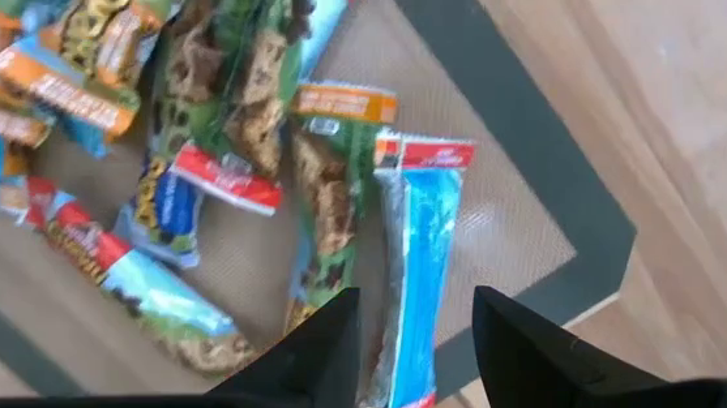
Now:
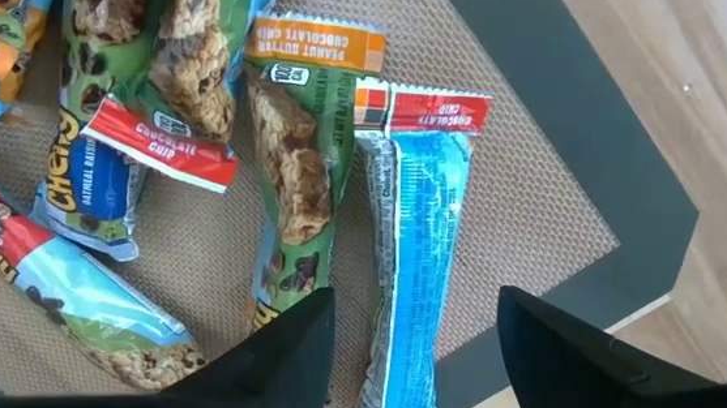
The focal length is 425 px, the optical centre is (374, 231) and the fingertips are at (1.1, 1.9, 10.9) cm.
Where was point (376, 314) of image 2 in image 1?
[388, 309]
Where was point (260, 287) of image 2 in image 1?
[299, 287]
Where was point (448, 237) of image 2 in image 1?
[444, 249]
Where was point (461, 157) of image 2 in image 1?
[453, 189]
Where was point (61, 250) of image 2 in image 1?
[140, 259]
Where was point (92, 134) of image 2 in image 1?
[175, 171]
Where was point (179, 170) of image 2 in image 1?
[240, 197]
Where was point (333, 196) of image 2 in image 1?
[356, 217]
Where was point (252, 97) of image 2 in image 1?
[296, 142]
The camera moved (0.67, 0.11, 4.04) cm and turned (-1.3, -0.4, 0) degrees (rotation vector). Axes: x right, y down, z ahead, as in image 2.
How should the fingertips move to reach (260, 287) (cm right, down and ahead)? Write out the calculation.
Same point in image 1: (299, 287)
Lens distortion: small
Corrected for the turn = (299, 287) rotated by (1.3, 0.4, 0) degrees = (302, 277)
Disparity in x = 302 - 260 = 42 px
Pixels from centre = 302 - 374 = -72 px
Depth = (focal length × move right - pixels from centre × move ahead) / disparity = (425 × 0.67 - (-72) × 4.04) / 42 = (284.75 - (-290.88)) / 42 = 575.63 / 42 = 13.7 cm
Right of the camera = (x - centre x) × depth / focal length = (260 - 374) × 13.7 / 425 = -3.7 cm
Down from the camera = (y - centre y) × depth / focal length = (287 - 231) × 13.7 / 425 = 1.8 cm
Offset = (right, down, depth) - fingertips = (-3.7, 1.8, 13.7) - (1.1, 1.9, 10.9) = (-4.8, -0.1, 2.8) cm
Between the fingers? no
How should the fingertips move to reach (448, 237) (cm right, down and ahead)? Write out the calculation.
Same point in image 1: (444, 249)
Lens distortion: small
Corrected for the turn = (444, 249) rotated by (1.3, 0.4, 0) degrees = (447, 239)
Disparity in y = 239 - 237 = 2 px, too small to triangulate
Depth ≈ 12.3 cm
Right of the camera = (x - centre x) × depth / focal length = (448 - 374) × 12.3 / 425 = 2.1 cm
Down from the camera = (y - centre y) × depth / focal length = (237 - 231) × 12.3 / 425 = 0.2 cm
Offset = (right, down, depth) - fingertips = (2.1, 0.2, 12.3) - (1.1, 1.9, 10.9) = (1.0, -1.7, 1.4) cm
Between the fingers? no
